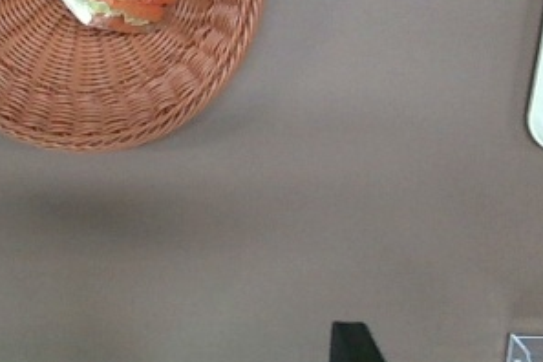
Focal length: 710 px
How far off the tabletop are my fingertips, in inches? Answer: The tips are 18.5 inches up.
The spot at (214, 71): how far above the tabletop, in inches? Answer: It's 1.8 inches up.
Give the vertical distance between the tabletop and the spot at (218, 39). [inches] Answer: Its height is 1.4 inches.
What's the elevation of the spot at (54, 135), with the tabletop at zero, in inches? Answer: It's 1.9 inches up.
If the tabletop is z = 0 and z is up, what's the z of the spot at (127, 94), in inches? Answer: Its height is 0.7 inches.
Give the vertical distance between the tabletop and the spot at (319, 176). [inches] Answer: Its height is 0.0 inches.
